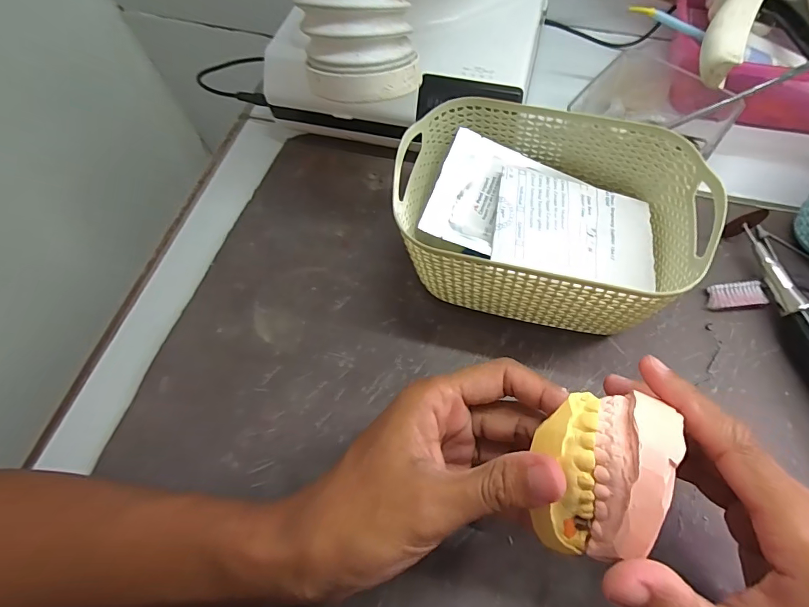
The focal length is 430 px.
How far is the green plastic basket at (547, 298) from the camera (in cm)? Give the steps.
Edges: (392, 192), (718, 246)
True span across the line of sight ≈ 21.1 cm
Span in the image = √((718 − 392)² + (246 − 192)²) = 330 px
Distance = focal length × true span ÷ span in the image = 430 × 21.1 ÷ 330 = 27.5 cm
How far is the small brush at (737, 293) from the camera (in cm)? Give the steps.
Edges: (706, 299), (765, 293)
True span across the line of sight ≈ 4.1 cm
Span in the image = √((765 − 706)² + (299 − 293)²) = 59 px
Distance = focal length × true span ÷ span in the image = 430 × 4.1 ÷ 59 = 29.9 cm
